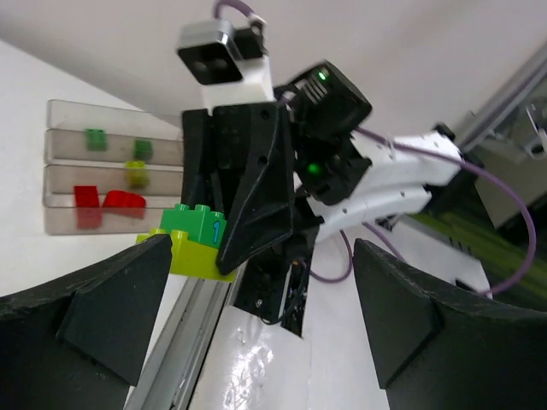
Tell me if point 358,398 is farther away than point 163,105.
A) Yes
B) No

B)

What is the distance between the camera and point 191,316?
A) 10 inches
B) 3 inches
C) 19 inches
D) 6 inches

C)

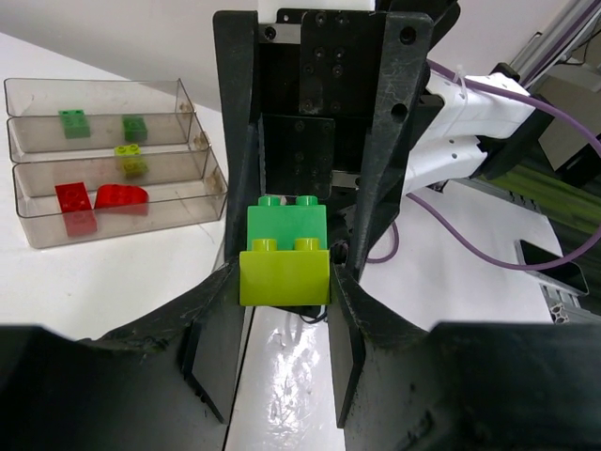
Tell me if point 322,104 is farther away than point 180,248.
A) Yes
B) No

B)

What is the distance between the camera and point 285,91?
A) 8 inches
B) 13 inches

A)

